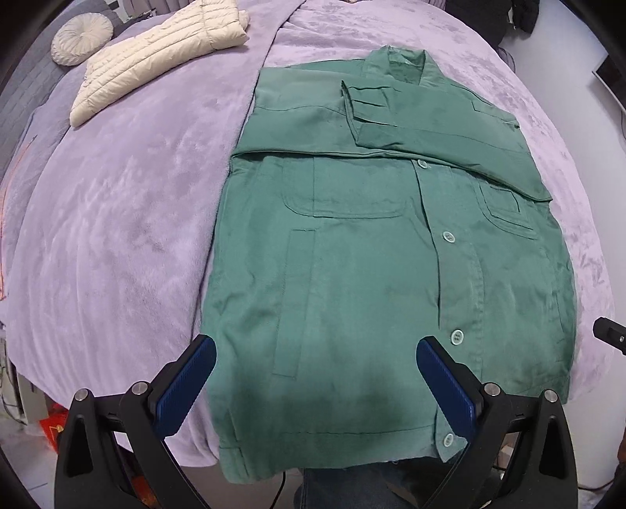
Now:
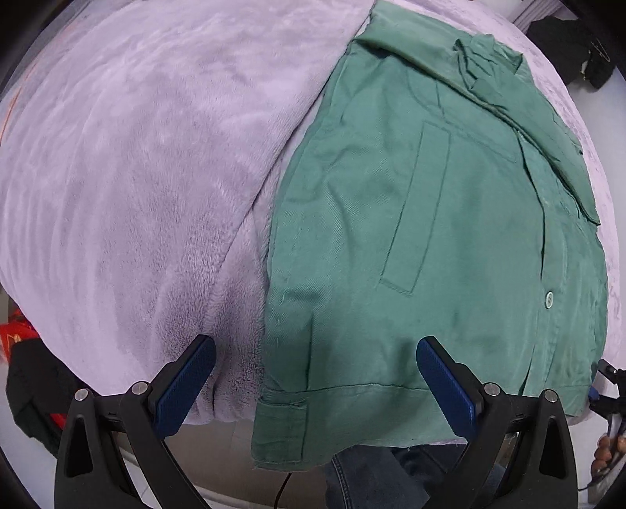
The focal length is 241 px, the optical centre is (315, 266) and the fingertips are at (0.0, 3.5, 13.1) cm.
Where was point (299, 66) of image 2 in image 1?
[192, 219]
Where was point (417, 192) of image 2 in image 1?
[288, 305]
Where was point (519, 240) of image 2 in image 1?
[401, 303]
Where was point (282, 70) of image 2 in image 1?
[182, 227]
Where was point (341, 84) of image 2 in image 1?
[225, 221]
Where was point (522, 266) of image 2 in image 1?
[408, 324]
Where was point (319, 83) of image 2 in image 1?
[208, 232]
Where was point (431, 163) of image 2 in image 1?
[298, 273]
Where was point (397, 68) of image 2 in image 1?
[272, 169]
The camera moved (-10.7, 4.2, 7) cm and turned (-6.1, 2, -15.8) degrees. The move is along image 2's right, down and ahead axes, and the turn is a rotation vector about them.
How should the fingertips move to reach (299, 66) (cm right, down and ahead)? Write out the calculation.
Same point in image 1: (192, 219)
Lens distortion: too large to triangulate
Depth by eye: about 14.3 cm
Right of the camera: about -1.3 cm
Down from the camera: about -16.0 cm
From the fingertips = (right, down, depth) - fingertips = (-1.3, -16.0, 14.3) - (0.0, 3.5, 13.1) = (-1.3, -19.5, 1.2) cm
Is that point where the fingertips would close? no
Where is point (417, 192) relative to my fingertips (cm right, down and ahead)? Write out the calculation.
Same point in image 1: (288, 305)
Lens distortion: too large to triangulate
Depth by eye: about 13.7 cm
Right of the camera: about 6.4 cm
Down from the camera: about -4.7 cm
From the fingertips = (right, down, depth) - fingertips = (6.4, -4.7, 13.7) - (0.0, 3.5, 13.1) = (6.4, -8.2, 0.6) cm
Is that point where the fingertips would close? no
